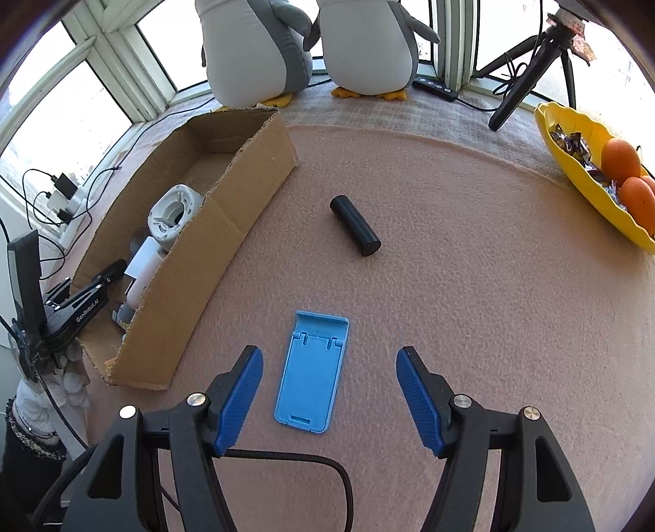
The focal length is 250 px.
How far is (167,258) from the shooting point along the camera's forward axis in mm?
136

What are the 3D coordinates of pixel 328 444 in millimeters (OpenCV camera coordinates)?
(0, 102, 139)

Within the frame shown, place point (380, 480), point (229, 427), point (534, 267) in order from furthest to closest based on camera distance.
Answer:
point (534, 267) → point (380, 480) → point (229, 427)

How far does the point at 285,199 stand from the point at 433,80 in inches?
11.99

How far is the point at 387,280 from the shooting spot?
6.79 inches

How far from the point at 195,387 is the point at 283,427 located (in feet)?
0.260

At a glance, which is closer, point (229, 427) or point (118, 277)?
point (229, 427)

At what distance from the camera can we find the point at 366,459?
0.429 ft

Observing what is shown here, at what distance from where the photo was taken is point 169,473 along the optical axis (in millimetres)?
141

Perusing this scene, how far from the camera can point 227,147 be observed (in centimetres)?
25.6

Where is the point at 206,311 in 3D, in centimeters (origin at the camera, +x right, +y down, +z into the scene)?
(-10.1, 2.3, 19.1)

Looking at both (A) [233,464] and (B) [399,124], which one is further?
(B) [399,124]

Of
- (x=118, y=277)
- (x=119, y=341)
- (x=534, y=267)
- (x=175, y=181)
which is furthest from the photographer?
(x=175, y=181)

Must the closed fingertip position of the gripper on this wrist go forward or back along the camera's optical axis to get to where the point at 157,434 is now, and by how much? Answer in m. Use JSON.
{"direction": "back", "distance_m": 0.074}

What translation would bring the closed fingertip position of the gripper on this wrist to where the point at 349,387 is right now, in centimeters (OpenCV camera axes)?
(1.2, 2.9, 2.2)

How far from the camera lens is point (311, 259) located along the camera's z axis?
0.624ft

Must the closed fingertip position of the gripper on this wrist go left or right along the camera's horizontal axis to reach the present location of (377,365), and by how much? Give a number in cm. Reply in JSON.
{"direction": "right", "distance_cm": 3.0}

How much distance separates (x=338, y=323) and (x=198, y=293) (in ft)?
0.354

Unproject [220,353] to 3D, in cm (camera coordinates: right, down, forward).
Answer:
(-8.3, 5.3, 17.5)

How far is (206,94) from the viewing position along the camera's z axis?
41.7 cm

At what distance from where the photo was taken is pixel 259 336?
175 millimetres

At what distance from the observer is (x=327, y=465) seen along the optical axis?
5.23 inches

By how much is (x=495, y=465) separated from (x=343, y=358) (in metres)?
0.137

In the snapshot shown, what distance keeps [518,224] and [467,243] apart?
6.0cm

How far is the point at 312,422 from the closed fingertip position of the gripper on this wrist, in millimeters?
54

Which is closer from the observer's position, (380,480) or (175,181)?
(380,480)

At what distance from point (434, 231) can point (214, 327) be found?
188mm
